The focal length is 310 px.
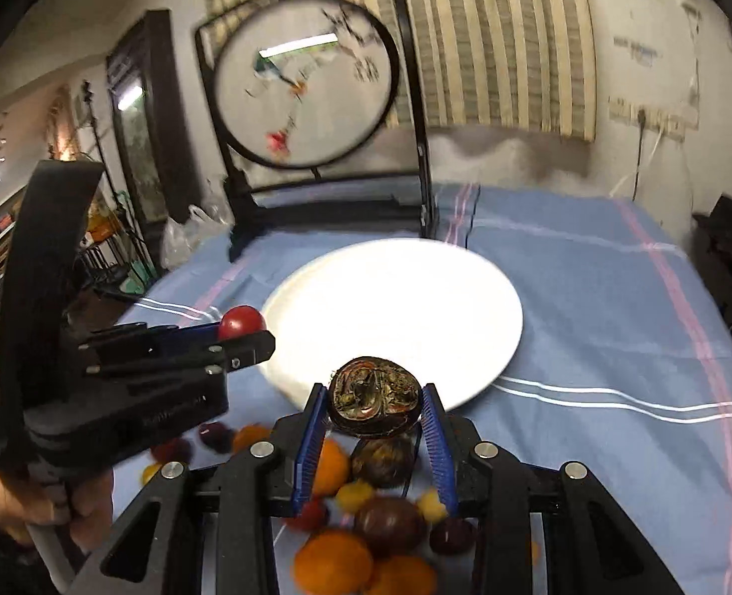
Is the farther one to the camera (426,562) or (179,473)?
(426,562)

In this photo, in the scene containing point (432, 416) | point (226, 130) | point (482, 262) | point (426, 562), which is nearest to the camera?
point (432, 416)

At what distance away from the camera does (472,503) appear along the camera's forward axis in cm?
5.7

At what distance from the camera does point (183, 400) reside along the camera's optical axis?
8.6 cm

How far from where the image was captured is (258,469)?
6.5 cm

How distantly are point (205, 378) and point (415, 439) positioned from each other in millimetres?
164

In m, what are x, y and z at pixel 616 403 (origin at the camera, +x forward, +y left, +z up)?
(0.181, -0.209, -0.085)

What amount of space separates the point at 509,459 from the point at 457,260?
0.299m

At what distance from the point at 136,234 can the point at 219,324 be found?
212.4cm

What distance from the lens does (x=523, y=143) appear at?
85.0cm

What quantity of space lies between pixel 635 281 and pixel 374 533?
0.415 metres

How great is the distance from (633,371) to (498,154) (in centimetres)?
93.2

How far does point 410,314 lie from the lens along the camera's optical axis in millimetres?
317

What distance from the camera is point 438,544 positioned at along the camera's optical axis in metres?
0.130

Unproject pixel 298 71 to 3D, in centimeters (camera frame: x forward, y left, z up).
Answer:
(35.2, 10.0, 33.0)

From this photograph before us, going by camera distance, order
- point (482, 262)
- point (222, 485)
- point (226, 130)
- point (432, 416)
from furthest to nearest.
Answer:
point (226, 130) > point (482, 262) > point (432, 416) > point (222, 485)

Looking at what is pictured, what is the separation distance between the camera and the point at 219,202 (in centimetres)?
149.3

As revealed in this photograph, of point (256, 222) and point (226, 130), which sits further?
point (256, 222)

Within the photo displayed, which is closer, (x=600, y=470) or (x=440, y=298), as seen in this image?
(x=600, y=470)

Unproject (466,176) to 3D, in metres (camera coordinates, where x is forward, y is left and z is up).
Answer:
(1.009, -0.358, 0.442)

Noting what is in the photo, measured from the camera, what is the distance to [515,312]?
0.825 ft

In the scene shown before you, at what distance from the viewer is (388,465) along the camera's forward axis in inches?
7.02
